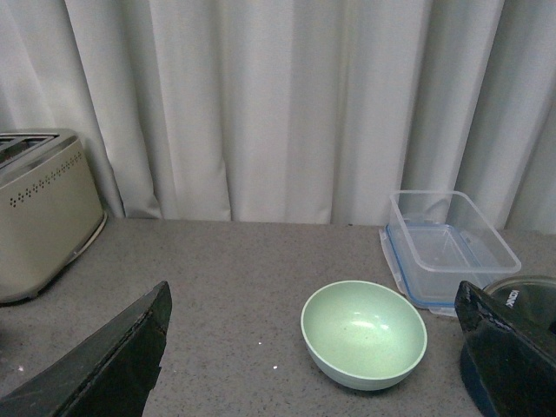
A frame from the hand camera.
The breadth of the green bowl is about 0.134 m.
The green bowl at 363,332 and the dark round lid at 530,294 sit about 0.194 m from each other.
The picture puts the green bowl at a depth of 0.429 m.
